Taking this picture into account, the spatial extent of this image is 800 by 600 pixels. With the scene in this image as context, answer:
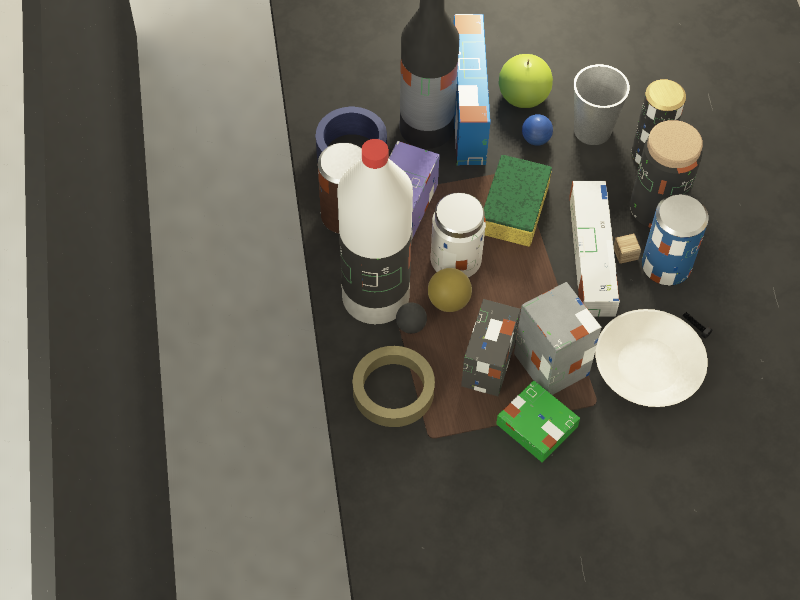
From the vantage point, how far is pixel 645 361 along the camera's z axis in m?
1.819

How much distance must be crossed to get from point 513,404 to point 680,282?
0.300 metres

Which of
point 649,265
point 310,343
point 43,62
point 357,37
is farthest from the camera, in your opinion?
point 310,343

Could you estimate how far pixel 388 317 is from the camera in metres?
1.836

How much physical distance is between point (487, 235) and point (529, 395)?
0.843 feet

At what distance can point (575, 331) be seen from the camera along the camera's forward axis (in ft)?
5.580

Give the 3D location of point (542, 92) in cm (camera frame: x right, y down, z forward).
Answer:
(19.8, -28.9, 199.2)

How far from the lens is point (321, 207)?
189.4cm

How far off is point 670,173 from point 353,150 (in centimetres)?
40.5

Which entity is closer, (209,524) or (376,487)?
(376,487)

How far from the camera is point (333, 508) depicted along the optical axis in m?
2.382

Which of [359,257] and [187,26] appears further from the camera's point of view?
[187,26]

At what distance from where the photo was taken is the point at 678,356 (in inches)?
71.73

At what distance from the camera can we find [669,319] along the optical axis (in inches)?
72.07

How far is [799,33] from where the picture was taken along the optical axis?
6.938 feet

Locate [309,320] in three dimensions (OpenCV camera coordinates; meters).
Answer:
(-0.162, 0.037, 2.570)

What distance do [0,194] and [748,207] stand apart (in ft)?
4.742
